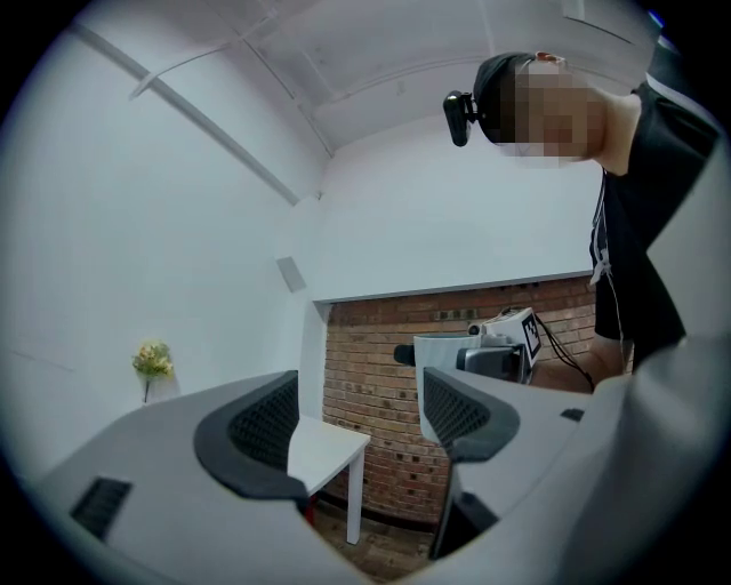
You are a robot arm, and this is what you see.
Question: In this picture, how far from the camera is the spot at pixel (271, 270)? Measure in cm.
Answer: ~93.4 cm

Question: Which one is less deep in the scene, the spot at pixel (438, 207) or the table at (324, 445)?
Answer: the table at (324, 445)

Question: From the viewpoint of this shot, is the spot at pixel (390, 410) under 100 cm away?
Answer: yes

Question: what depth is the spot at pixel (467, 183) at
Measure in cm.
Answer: ~82.4 cm

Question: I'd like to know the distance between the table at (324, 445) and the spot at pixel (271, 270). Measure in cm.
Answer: ~91.1 cm

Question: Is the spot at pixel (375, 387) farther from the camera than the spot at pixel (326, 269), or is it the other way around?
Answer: the spot at pixel (326, 269)

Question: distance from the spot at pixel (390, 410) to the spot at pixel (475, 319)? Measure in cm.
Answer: ~62.6 cm

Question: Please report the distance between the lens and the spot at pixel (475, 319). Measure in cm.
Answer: ~73.9 cm

